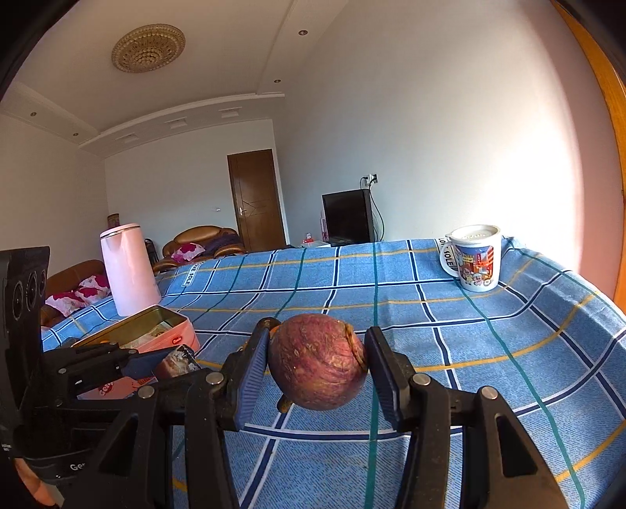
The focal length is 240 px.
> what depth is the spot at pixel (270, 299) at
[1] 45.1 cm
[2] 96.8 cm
[1] 45.1 cm
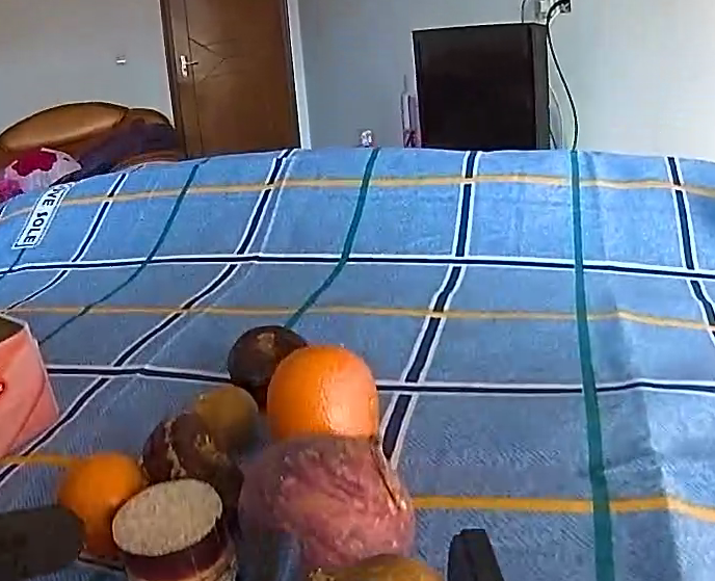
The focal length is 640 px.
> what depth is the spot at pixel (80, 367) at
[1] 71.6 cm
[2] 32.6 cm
[2] 32.6 cm
